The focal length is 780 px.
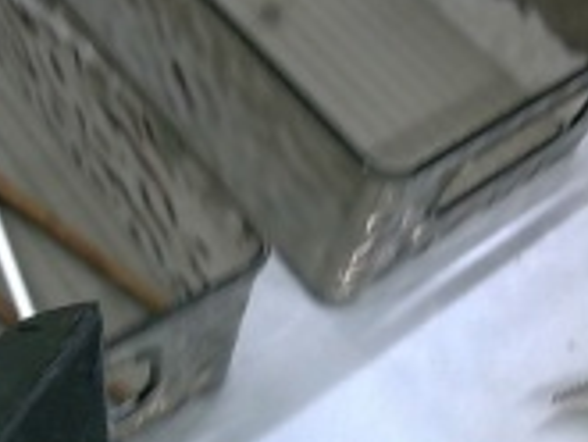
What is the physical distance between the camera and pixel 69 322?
0.094 meters

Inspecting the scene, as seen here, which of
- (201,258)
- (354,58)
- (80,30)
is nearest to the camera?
(201,258)

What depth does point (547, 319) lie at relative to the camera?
0.943ft

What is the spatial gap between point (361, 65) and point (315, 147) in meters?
0.126

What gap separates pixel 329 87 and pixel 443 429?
15.2 centimetres

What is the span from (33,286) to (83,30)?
11.3 cm

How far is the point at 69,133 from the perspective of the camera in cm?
27.7

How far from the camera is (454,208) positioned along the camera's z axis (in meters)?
0.273

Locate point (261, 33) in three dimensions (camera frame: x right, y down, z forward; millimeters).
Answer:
(-14, -80, 344)

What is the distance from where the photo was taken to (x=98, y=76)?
0.246 metres

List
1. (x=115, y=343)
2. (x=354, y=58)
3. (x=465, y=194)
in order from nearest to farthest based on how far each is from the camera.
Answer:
(x=115, y=343) → (x=465, y=194) → (x=354, y=58)

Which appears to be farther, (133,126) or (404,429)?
(404,429)

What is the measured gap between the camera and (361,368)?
10.33 inches

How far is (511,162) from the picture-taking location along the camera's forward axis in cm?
28.5

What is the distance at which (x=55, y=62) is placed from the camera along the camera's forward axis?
0.259m

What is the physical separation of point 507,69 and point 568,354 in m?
0.139

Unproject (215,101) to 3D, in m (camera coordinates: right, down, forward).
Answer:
(-0.026, -0.039, 0.264)

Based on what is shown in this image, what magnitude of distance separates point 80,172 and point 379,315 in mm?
120

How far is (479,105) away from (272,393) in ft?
0.541

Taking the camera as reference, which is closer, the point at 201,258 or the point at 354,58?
the point at 201,258

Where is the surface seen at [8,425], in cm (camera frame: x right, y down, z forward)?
(-2.7, 1.9, 7.1)

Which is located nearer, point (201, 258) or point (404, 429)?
point (201, 258)

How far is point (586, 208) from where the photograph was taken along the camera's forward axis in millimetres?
322
